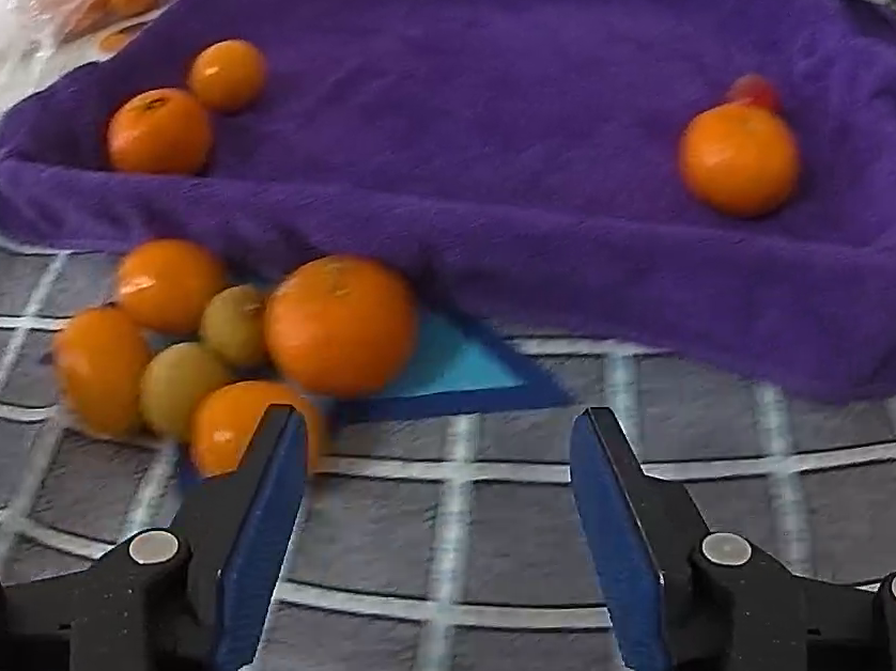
> Give your best guess for how wide the orange at pixel 344,320 is. A rough figure will do. Don't use digits.
Four centimetres
> Compute the norm of the vector from the orange at pixel 344,320 to the purple towel at pixel 475,116. A rough figure will do. Don't use digits.
Twelve centimetres
> Okay, the orange at pixel 344,320 versus the purple towel at pixel 475,116: which one's closer to the camera?
The orange
> how far away is the small red fruit at pixel 754,88 from the camera in this shot
A rough figure will do. Don't use digits.
Twenty-three centimetres
